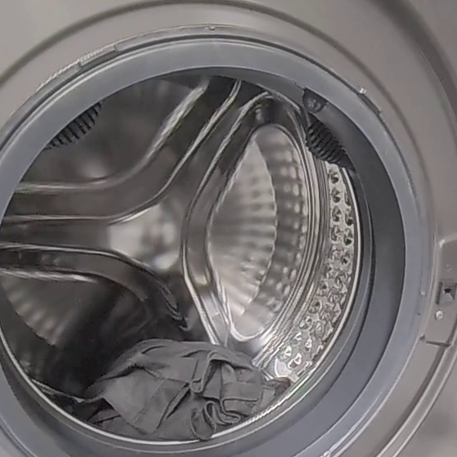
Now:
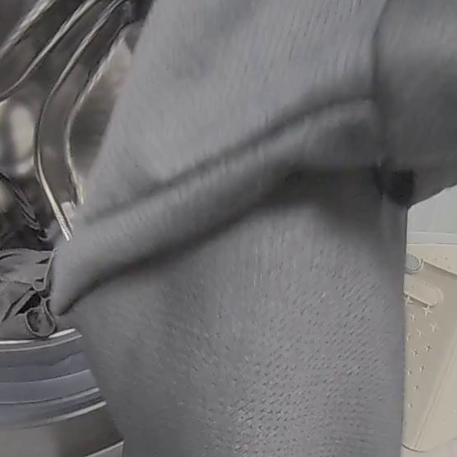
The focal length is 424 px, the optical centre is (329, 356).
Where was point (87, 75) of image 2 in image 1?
[225, 178]
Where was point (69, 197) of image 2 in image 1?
[208, 287]
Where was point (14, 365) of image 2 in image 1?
out of view
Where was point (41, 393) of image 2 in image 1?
out of view
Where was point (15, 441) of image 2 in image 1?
out of view
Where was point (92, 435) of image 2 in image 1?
out of view
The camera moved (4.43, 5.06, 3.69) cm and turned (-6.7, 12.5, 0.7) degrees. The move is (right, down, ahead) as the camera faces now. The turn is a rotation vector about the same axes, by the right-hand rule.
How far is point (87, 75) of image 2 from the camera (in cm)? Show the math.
Match in image 1: (225, 178)
Lens distortion: too large to triangulate
Depth by eye ≈ 40.1 cm
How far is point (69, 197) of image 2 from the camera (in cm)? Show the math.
Match in image 1: (208, 287)
Lens distortion: too large to triangulate
Depth by eye ≈ 45.7 cm
